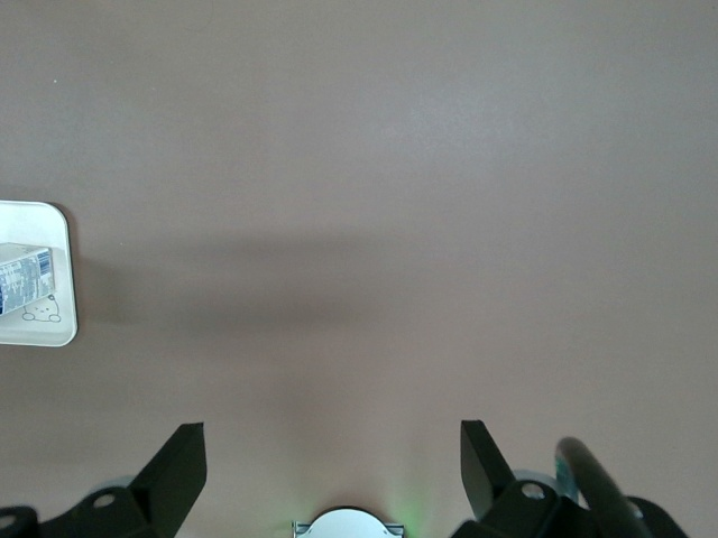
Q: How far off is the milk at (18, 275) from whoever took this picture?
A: 56.9 centimetres
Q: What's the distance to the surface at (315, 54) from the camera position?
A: 56.0 centimetres
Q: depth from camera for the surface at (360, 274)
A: 62.4 centimetres
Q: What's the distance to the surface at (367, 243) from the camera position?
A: 61.4 centimetres
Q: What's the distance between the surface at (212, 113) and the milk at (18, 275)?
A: 33.4 centimetres
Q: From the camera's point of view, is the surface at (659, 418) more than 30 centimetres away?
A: yes
